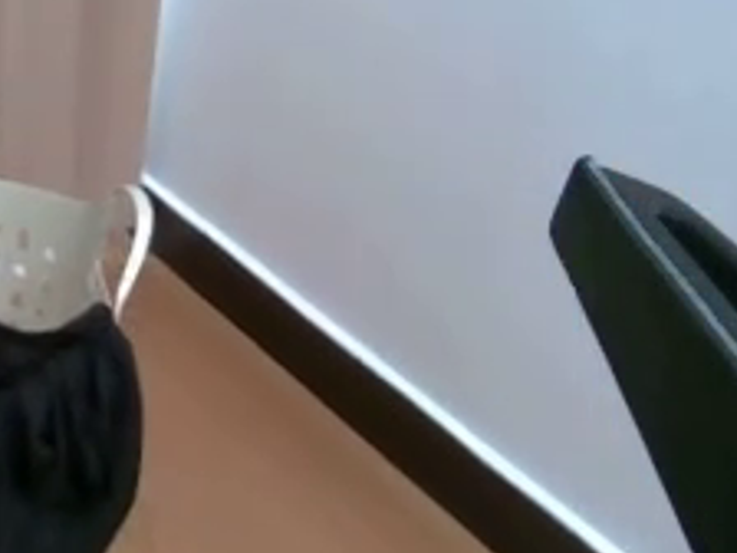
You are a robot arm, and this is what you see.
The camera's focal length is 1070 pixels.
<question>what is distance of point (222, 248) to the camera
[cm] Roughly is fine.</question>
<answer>The depth is 136 centimeters.</answer>
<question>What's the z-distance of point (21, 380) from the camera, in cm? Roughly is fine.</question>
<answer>Close to 71 centimeters.</answer>
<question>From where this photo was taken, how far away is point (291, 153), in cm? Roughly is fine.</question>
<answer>Maybe 122 centimeters.</answer>
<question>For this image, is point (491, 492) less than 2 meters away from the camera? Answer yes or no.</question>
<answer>yes</answer>
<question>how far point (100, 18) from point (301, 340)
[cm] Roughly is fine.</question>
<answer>My estimate is 47 centimeters.</answer>
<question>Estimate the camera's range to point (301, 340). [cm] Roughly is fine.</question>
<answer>I'd estimate 129 centimeters.</answer>
